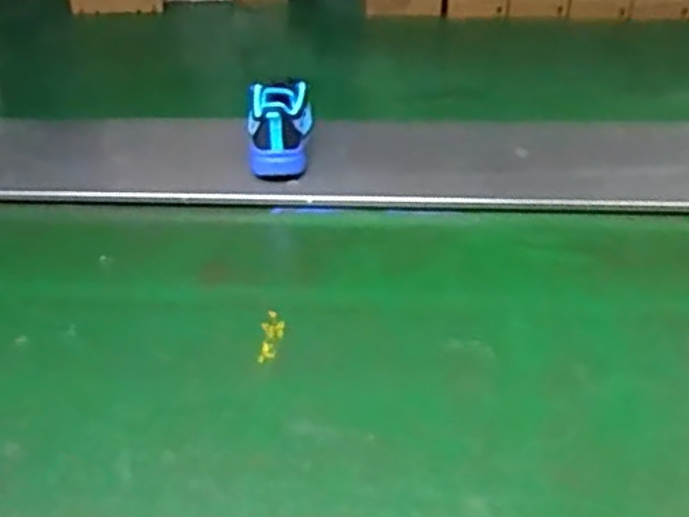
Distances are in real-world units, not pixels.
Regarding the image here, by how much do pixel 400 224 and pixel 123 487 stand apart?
549 mm

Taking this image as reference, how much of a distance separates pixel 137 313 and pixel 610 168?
0.72m

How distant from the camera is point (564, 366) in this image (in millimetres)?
972

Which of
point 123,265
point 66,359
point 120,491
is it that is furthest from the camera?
point 123,265

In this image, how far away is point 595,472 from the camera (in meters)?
0.85

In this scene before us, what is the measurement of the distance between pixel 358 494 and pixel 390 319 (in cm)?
26.9

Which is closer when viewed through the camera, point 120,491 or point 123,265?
point 120,491

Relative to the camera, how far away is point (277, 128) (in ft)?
3.90

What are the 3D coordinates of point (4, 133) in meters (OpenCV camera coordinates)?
(-0.523, -0.193, 1.267)

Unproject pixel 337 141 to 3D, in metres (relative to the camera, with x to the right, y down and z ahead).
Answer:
(-0.011, -0.173, 1.248)

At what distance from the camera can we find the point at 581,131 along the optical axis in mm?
1284

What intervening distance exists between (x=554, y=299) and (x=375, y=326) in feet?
0.76

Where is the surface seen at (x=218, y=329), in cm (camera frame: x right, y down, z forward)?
(-15.5, 8.8, 102.9)

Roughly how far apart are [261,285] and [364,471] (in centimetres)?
32.6

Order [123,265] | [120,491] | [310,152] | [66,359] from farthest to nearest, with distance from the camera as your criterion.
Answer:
[310,152]
[123,265]
[66,359]
[120,491]

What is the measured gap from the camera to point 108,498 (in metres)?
0.84

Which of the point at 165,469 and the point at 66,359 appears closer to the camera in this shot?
the point at 165,469

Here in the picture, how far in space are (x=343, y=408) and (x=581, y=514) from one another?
25.7cm

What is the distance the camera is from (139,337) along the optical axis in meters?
1.02

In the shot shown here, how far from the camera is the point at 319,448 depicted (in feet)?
2.82

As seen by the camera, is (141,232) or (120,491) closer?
(120,491)

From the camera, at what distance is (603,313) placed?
1040 millimetres

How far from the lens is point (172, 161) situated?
4.256 feet
